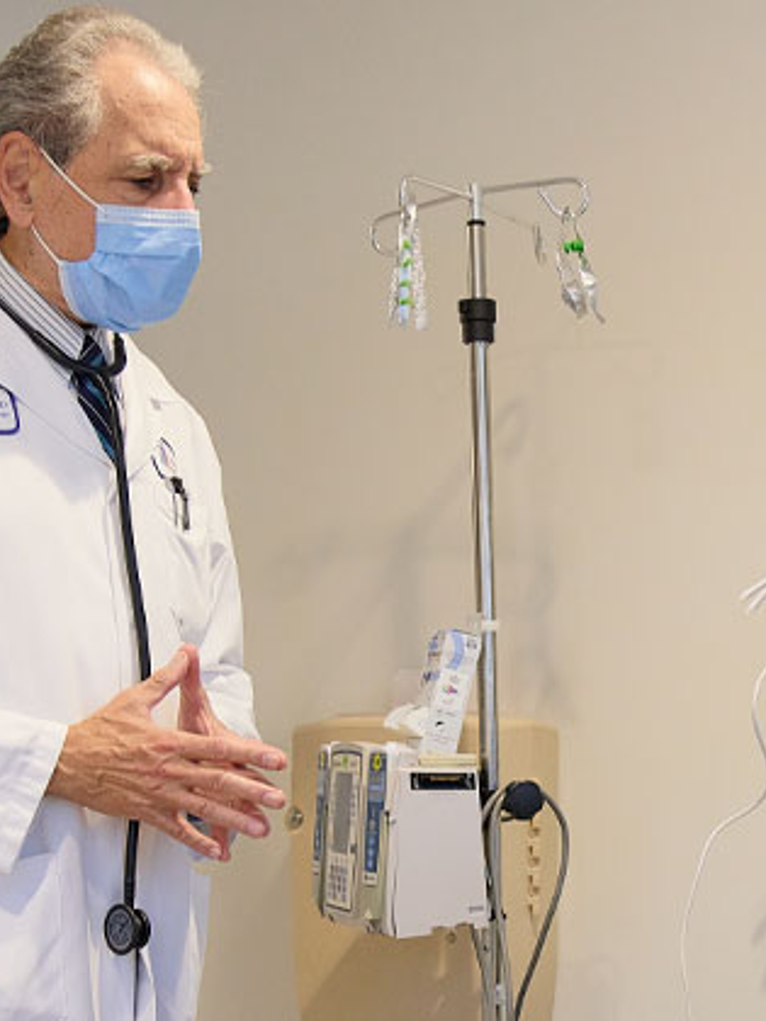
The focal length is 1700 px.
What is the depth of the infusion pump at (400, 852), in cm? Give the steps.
Edges: (400, 743), (400, 939)
True size ≈ 27.4 cm
Size in pixels = 939 − 743 = 196 px
Depth = focal length × true size ÷ size in pixels = 1700 × 27.4 ÷ 196 = 237.7 cm
